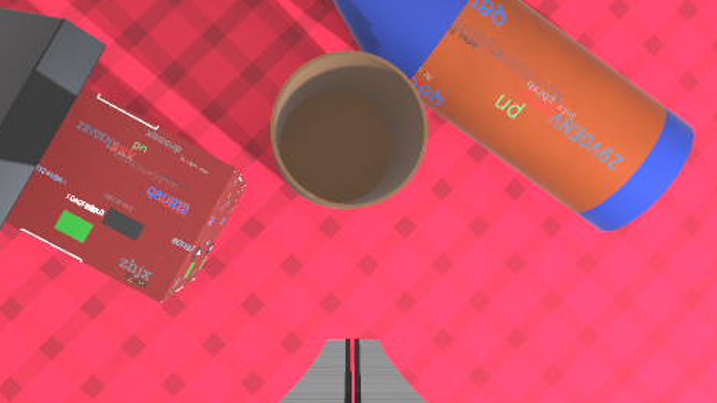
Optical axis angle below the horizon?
83°
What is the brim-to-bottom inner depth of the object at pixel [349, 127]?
0.064 m
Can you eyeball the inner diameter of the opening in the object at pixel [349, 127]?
0.058 m
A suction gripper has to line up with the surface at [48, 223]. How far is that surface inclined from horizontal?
0°
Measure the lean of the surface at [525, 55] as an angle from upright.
87°
